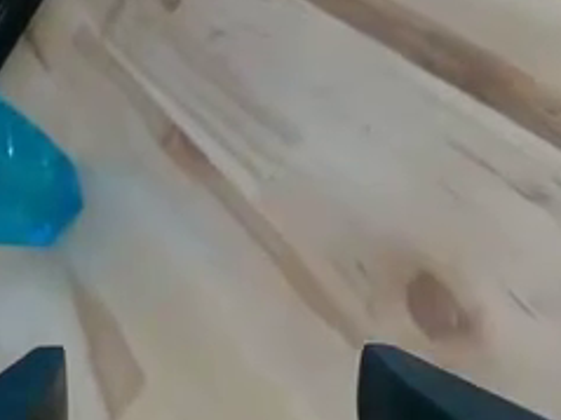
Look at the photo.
Prompt: depth of the spot at pixel [146, 235]
I need it in centimetres. Digits only.
Response: 39.1

Prompt: What's the length of the vector from the spot at pixel [66, 139] to the spot at pixel [376, 289]? I need it in centimetres. Digits only.
Response: 27.0

Prompt: How far do you reckon the spot at pixel [5, 235] is from the spot at pixel [146, 235]? I need it in centimetres. Digits only.
Response: 9.2

